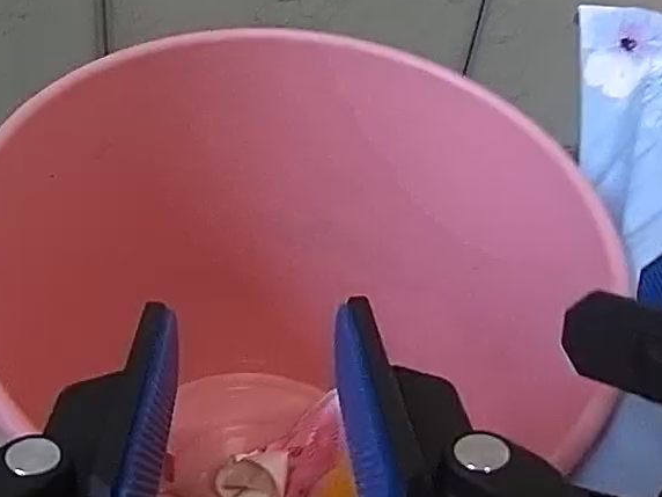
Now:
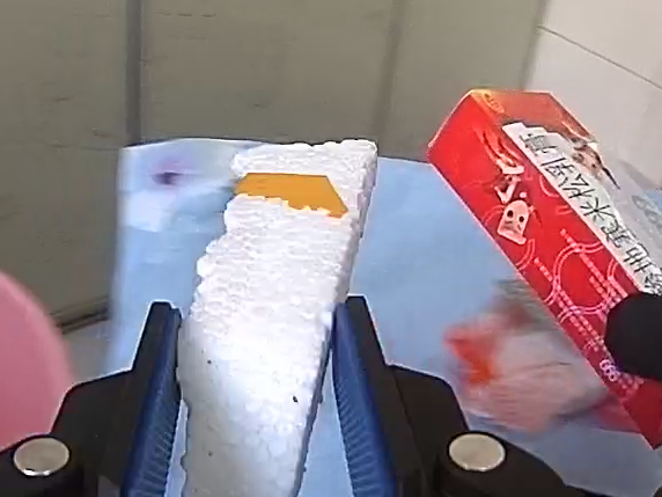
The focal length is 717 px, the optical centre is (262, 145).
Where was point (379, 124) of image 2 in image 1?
out of view
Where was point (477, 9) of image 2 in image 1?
out of view
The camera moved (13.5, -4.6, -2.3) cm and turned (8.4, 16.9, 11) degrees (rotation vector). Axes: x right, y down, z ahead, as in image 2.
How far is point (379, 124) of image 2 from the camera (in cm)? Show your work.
Match in image 1: out of view, so can't triangulate
Depth by eye ≈ 105.0 cm
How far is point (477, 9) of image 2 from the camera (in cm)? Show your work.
Match in image 1: out of view, so can't triangulate
Depth by eye ≈ 106.0 cm
